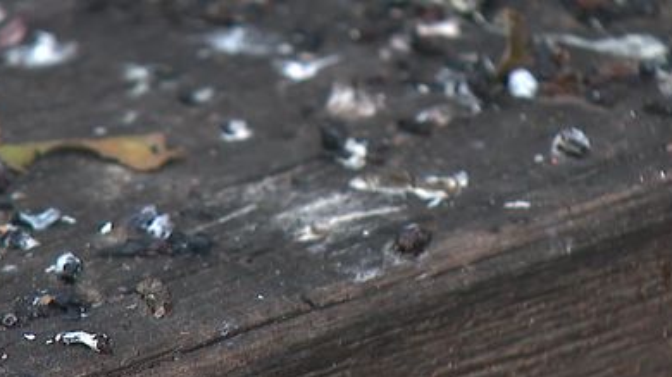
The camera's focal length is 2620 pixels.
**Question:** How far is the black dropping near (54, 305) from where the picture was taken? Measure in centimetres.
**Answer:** approx. 44.1 centimetres

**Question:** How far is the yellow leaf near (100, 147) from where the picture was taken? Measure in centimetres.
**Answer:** approx. 49.4 centimetres

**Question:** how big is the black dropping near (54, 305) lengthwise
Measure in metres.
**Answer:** approx. 0.011 metres

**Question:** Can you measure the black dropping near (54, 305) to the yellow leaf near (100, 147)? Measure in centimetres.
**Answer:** approx. 6.1 centimetres

